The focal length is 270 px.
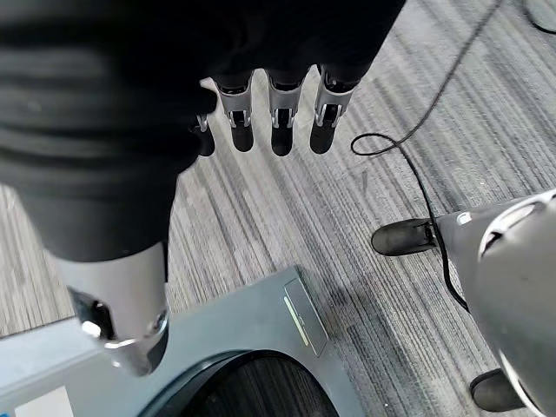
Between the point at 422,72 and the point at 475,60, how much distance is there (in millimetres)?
97

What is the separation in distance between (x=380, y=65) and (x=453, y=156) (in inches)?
10.03

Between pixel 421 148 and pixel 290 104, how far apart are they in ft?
1.713

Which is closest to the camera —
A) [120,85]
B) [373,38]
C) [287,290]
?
[120,85]

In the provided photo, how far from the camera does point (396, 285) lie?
1.851 feet

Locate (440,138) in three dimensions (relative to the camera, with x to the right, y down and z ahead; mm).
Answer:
(357, -168, 558)

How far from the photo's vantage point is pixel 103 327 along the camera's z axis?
6.3cm

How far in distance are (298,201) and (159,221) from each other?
0.600 m

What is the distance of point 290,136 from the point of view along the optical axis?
185 mm

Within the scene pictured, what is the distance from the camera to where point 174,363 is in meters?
0.250

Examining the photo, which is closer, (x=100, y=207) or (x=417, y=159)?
(x=100, y=207)

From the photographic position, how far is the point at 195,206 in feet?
2.521

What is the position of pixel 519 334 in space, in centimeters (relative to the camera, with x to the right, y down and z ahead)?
(15.5, 6.8, 16.5)

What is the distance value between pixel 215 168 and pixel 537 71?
705 millimetres

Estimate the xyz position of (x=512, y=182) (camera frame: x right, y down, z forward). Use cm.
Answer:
(46.3, -7.4, 51.3)

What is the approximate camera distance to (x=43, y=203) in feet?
0.158

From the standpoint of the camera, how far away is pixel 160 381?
0.232 m

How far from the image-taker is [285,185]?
664mm

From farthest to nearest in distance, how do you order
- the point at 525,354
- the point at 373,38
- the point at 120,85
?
the point at 525,354, the point at 373,38, the point at 120,85

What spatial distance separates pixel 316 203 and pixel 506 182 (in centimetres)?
35.6

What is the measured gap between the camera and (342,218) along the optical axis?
61.1cm

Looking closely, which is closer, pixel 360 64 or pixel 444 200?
pixel 360 64

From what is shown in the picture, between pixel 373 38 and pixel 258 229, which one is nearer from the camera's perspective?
pixel 373 38
